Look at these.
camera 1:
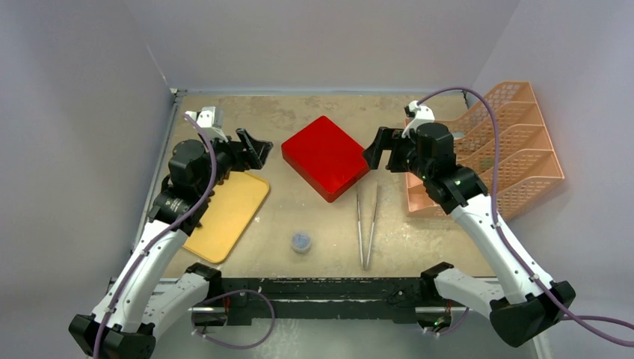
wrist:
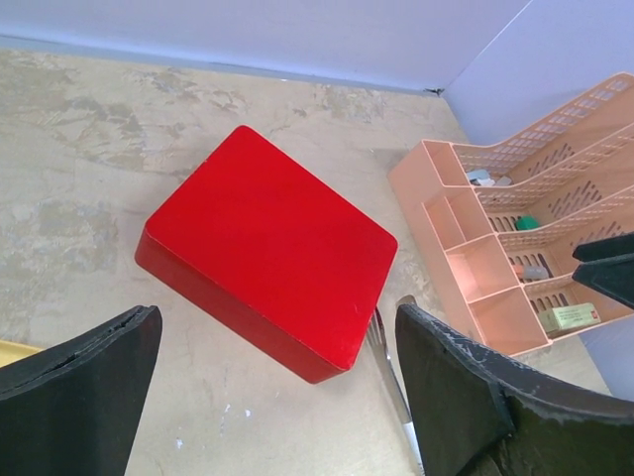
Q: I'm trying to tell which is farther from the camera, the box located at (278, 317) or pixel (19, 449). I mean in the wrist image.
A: the box located at (278, 317)
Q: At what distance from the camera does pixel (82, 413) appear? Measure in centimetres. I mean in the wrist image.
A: about 9.1 centimeters
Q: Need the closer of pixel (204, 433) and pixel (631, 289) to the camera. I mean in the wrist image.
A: pixel (631, 289)
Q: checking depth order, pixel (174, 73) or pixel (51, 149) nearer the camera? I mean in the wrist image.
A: pixel (51, 149)
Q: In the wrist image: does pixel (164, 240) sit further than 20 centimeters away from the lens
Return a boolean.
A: true
